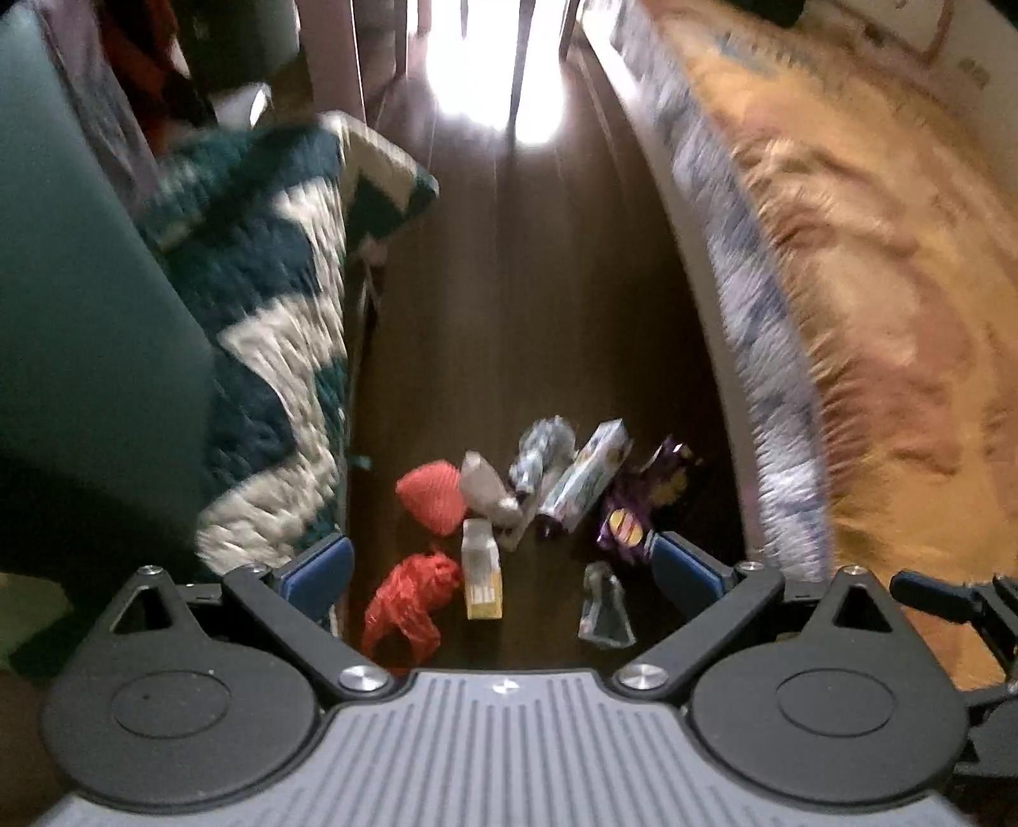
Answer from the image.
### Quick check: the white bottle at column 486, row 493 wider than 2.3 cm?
yes

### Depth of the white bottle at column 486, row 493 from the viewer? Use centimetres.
approximately 61.1 cm

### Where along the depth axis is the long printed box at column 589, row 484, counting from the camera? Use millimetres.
approximately 652 mm

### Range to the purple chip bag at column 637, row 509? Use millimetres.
approximately 663 mm

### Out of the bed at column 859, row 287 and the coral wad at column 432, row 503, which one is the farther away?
the coral wad

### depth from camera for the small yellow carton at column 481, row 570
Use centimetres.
approximately 60.6 cm

